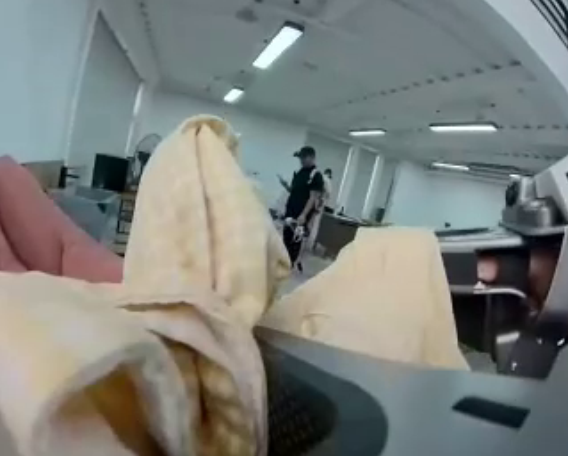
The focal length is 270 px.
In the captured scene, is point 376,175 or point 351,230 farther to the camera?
point 376,175

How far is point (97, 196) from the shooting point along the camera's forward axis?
6.134 feet

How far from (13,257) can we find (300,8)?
3.056 m

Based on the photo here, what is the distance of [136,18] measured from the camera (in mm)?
2354

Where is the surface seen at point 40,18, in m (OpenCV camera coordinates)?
(-1.306, -1.220, 0.832)

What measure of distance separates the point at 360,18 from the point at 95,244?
3.029m

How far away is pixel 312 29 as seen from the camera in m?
2.668

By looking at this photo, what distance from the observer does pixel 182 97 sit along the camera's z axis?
4.351 metres

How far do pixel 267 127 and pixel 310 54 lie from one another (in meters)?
1.802

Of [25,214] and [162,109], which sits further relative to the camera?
[162,109]

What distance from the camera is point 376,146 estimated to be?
5574mm

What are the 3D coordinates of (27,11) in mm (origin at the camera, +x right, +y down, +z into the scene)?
(-1260, -1162, 707)

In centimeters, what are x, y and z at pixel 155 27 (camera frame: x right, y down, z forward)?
(-162.2, -284.3, 285.7)

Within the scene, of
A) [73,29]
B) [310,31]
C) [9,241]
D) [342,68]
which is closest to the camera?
[9,241]

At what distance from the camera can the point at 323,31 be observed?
2.671 m

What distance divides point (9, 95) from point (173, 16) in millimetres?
2630

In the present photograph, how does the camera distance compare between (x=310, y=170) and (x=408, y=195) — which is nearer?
(x=310, y=170)

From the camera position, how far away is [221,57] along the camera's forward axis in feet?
12.559

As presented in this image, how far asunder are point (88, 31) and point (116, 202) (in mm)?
1521

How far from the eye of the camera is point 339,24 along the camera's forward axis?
248.2cm

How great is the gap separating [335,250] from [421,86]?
294.1cm

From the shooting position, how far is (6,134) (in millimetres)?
874

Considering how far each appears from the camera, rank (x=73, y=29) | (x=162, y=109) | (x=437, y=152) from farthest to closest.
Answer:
1. (x=437, y=152)
2. (x=162, y=109)
3. (x=73, y=29)
